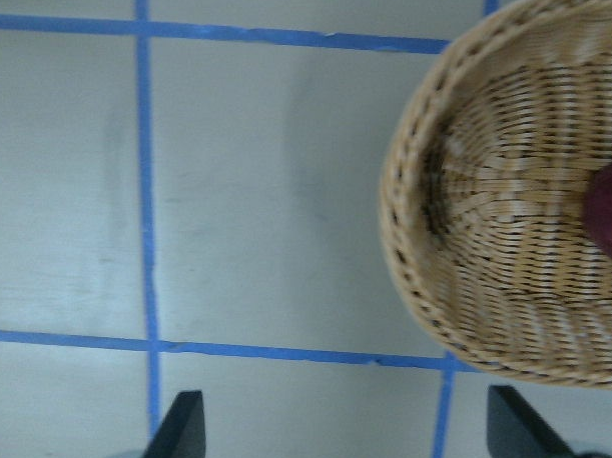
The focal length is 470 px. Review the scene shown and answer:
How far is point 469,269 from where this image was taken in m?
0.34

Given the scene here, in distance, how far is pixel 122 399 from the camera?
384 millimetres

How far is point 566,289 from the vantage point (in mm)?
344

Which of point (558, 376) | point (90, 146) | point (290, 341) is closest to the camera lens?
point (558, 376)

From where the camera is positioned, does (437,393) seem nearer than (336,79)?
No

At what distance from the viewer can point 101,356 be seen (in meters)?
0.38

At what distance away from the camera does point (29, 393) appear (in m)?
0.38

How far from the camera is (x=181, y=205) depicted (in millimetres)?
346

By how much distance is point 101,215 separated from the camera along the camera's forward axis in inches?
13.74

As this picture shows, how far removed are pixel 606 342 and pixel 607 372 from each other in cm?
2.6

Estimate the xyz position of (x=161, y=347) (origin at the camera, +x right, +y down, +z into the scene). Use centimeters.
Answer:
(-11.5, 9.5, 37.3)

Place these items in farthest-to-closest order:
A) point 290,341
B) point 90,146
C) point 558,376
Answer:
1. point 290,341
2. point 90,146
3. point 558,376

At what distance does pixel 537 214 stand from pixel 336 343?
0.584 feet

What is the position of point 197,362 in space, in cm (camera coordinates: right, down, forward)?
(-8.7, 10.8, 37.5)

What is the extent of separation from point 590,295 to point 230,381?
285 millimetres

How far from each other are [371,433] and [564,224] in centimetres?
22.5

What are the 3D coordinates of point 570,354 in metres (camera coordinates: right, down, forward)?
(0.178, 0.085, 0.311)

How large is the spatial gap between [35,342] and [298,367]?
0.21m

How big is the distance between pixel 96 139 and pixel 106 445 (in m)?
0.26

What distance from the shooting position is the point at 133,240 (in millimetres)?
353

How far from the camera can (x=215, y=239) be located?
0.35m

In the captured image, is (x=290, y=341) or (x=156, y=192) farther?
(x=290, y=341)
